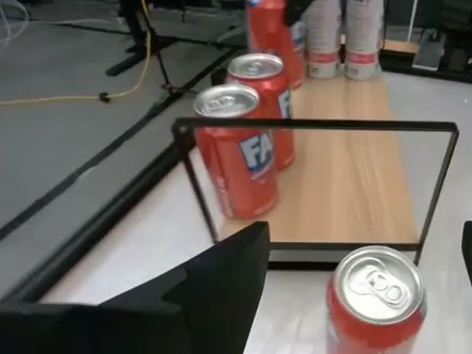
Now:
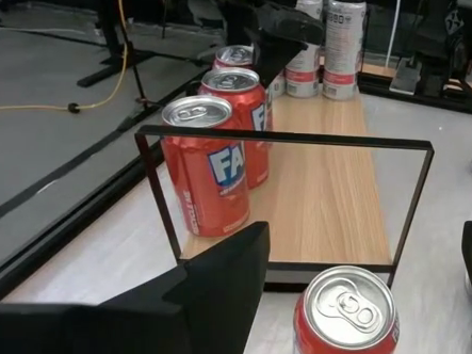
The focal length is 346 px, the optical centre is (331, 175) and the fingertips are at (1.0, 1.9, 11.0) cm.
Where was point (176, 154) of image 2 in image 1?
[208, 142]
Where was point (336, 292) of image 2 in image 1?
[365, 271]
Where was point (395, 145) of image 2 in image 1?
[419, 128]
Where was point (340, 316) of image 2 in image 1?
[371, 293]
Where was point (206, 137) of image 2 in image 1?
[236, 126]
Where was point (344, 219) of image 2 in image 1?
[371, 200]
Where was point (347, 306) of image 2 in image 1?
[377, 284]
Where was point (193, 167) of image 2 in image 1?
[225, 155]
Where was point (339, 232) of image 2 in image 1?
[366, 214]
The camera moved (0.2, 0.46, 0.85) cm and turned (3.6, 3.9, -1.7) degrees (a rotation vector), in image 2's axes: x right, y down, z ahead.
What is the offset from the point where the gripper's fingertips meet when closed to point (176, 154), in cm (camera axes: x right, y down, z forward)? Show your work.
Match in image 1: (208, 142)
Lens distortion: small
Without the rotation = (208, 142) rotated by (-3.6, -3.9, 1.7) degrees = (182, 159)
Disparity in x = 182 − 176 = 6 px, too small to triangulate
Depth by eye ≈ 26.9 cm
Right of the camera = (x − centre x) × depth / focal length = (176 − 331) × 26.9 / 346 = -12.1 cm
Down from the camera = (y − centre y) × depth / focal length = (154 − 175) × 26.9 / 346 = -1.6 cm
From the fingertips = (right, down, depth) − fingertips = (-12.1, -1.6, 26.9) − (1.0, 1.9, 11.0) = (-13.1, -3.5, 15.9) cm
Would closing now pinch that exact spot? no
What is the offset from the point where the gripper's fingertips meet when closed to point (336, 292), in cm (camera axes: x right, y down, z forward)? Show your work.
Match in image 1: (365, 271)
Lens distortion: small
Without the rotation = (365, 271) rotated by (-3.6, -3.9, 1.7) degrees = (339, 295)
Disparity in x = 339 − 336 = 3 px, too small to triangulate
Depth by eye ≈ 21.0 cm
Right of the camera = (x − centre x) × depth / focal length = (336 − 331) × 21.0 / 346 = 0.3 cm
Down from the camera = (y − centre y) × depth / focal length = (292 − 175) × 21.0 / 346 = 7.1 cm
From the fingertips = (right, down, depth) − fingertips = (0.3, 7.1, 21.0) − (1.0, 1.9, 11.0) = (-0.7, 5.2, 10.0) cm
Would closing now pinch that exact spot? no
